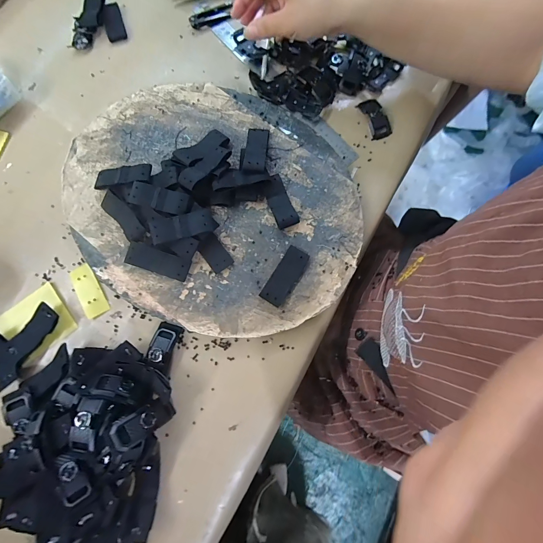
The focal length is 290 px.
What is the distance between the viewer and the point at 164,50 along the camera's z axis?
1.309 feet

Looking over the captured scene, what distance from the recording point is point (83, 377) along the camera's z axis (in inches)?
11.45

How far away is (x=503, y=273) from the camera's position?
198 mm

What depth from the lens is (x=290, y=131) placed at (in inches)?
13.96

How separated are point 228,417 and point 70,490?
5.98 inches

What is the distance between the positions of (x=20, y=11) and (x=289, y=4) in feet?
1.32

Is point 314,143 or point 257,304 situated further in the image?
point 314,143

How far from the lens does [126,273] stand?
1.047ft

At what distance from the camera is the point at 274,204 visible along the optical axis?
12.92 inches

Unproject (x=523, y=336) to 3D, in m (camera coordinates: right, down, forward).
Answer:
(0.151, 0.039, 0.172)

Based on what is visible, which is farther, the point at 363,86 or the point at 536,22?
the point at 363,86

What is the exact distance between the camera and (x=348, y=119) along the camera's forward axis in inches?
14.80

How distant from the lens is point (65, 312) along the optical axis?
0.32 metres

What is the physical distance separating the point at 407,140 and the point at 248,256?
25.7 cm

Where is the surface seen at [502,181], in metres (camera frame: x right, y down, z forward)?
(0.871, -0.339, 1.078)

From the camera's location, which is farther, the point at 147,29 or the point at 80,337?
the point at 147,29

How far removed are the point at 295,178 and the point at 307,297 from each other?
0.14 meters

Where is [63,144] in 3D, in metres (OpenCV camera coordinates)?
(-0.269, -0.165, 0.371)

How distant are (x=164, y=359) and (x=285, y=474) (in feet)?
2.77

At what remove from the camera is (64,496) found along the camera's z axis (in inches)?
10.23

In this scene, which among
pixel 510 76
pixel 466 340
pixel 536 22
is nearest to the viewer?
pixel 466 340

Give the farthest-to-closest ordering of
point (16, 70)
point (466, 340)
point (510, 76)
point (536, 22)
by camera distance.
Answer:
point (16, 70), point (510, 76), point (536, 22), point (466, 340)

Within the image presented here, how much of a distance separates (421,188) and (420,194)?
26 mm
